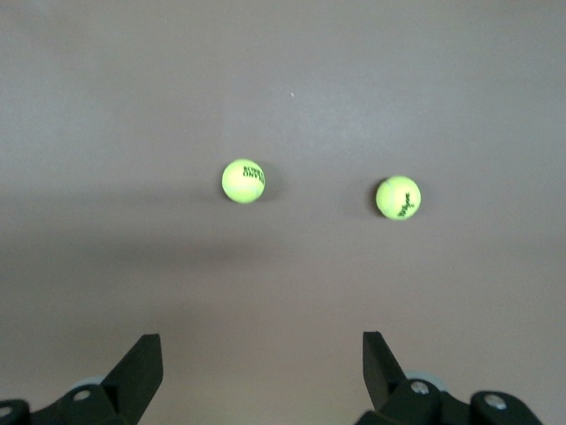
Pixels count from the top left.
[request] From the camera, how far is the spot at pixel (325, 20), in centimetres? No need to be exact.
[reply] Roughly 53 cm
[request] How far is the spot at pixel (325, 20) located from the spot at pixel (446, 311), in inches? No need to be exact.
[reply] Roughly 21 in
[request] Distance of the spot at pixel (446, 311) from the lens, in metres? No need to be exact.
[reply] Roughly 0.62 m
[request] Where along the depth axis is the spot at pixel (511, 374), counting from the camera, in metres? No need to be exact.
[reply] Roughly 0.64 m
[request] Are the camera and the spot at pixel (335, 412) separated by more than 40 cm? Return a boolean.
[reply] True
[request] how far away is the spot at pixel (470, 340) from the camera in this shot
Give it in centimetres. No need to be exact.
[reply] Roughly 63 cm
